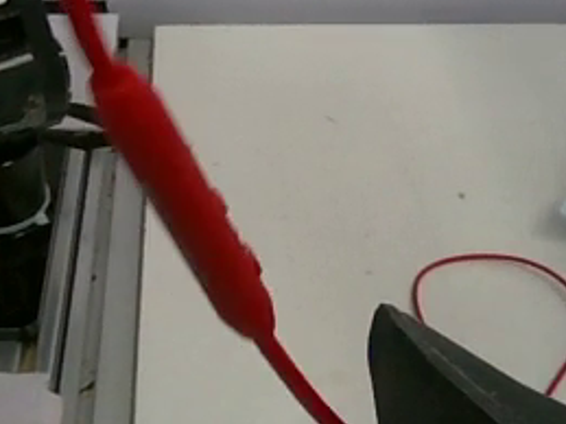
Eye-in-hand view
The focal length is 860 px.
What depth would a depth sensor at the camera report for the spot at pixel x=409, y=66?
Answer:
717 mm
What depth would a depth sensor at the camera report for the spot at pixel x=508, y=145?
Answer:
630 mm
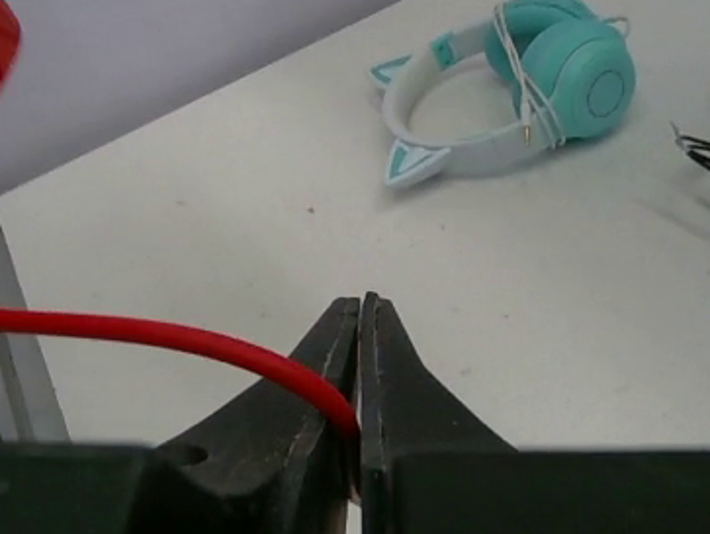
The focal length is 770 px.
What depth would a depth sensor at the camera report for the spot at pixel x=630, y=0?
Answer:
674 mm
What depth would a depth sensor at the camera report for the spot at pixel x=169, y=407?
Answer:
457 mm
